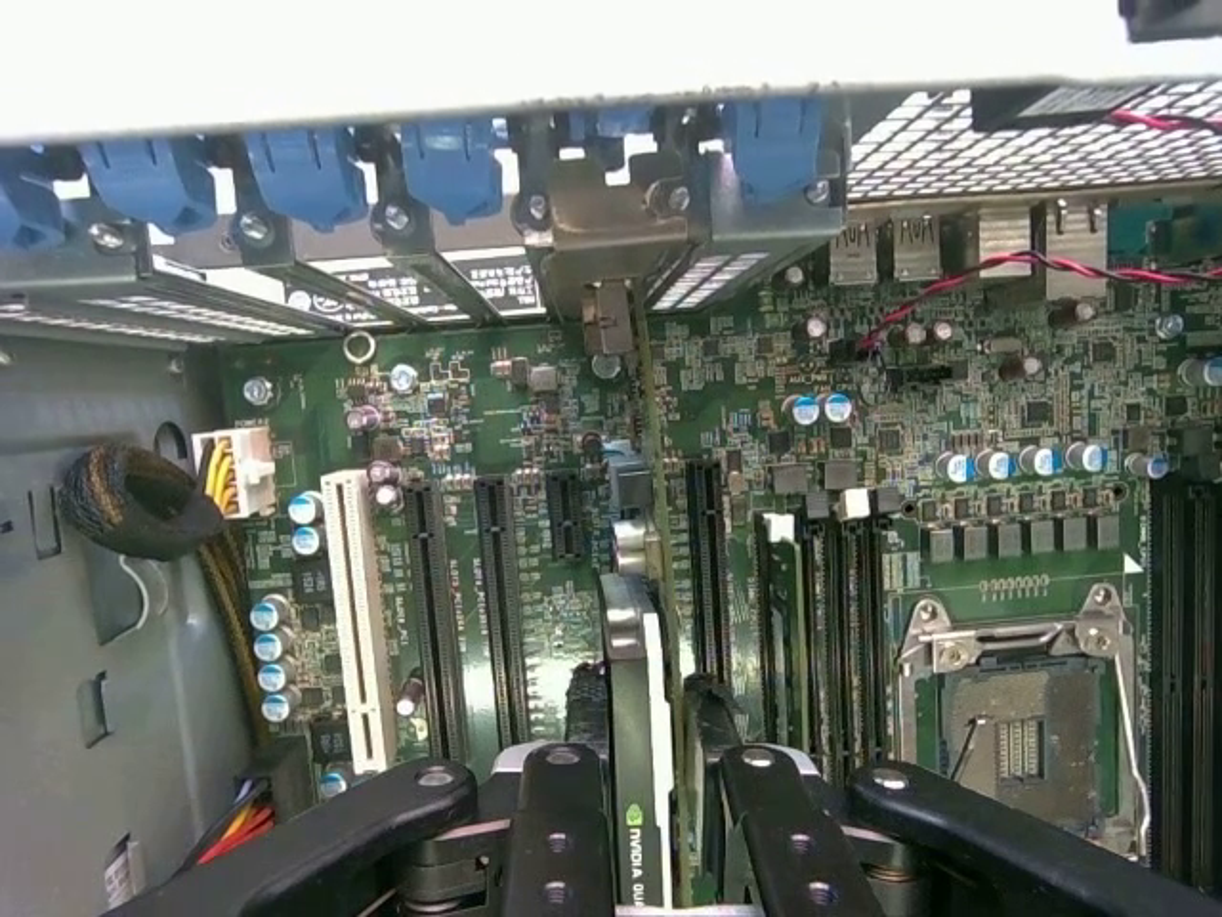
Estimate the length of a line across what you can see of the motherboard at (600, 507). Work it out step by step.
Real size ≈ 26.9 cm
Edges: (275, 481), (1154, 553)
Size in the image = √((1154 − 275)² + (553 − 481)²) = 882 px
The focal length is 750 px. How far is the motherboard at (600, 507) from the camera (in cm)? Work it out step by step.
Distance = focal length × real size ÷ size in the image = 750 × 26.9 ÷ 882 = 22.9 cm
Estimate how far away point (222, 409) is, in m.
0.217
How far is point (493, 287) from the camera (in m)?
0.166
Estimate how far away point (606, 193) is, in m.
0.108
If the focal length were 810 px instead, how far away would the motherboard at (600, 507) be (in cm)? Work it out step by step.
Distance = focal length × real size ÷ size in the image = 810 × 26.9 ÷ 882 = 24.7 cm
